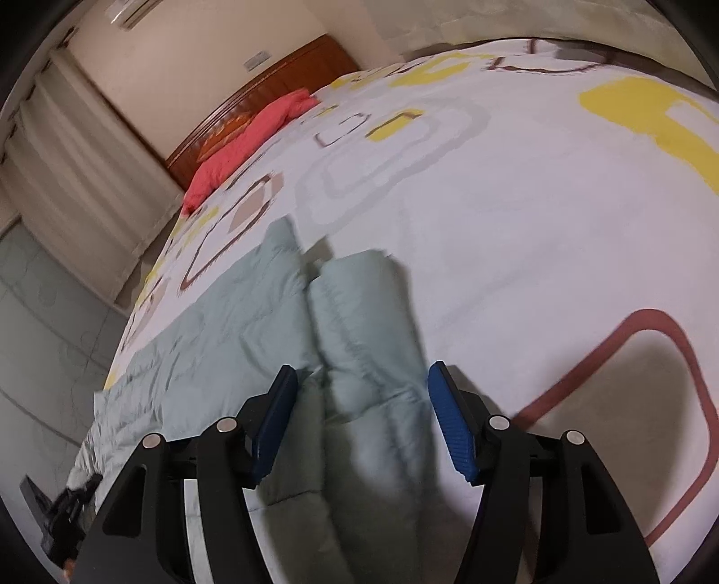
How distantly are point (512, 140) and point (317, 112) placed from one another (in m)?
0.91

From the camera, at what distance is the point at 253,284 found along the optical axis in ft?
0.62

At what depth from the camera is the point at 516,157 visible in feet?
0.52

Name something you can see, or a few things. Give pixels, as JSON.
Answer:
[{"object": "jacket", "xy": [234, 324]}]

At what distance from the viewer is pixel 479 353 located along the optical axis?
109mm

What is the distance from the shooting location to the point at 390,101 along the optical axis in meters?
0.41

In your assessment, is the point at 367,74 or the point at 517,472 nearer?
the point at 517,472

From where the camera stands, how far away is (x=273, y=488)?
0.290 feet

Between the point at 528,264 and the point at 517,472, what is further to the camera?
the point at 528,264

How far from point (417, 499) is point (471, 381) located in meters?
0.05

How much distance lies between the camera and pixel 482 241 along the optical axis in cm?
14.1

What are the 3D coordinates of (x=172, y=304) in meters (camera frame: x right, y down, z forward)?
(-0.339, 0.003, 0.407)

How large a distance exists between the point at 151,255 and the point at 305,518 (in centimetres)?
234.7

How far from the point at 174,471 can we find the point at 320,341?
9.4 centimetres

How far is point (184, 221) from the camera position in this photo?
1189 millimetres

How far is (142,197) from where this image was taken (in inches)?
53.20

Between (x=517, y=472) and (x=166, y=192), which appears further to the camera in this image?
(x=166, y=192)

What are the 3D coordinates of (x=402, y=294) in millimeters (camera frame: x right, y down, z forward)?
(21, -4, 149)
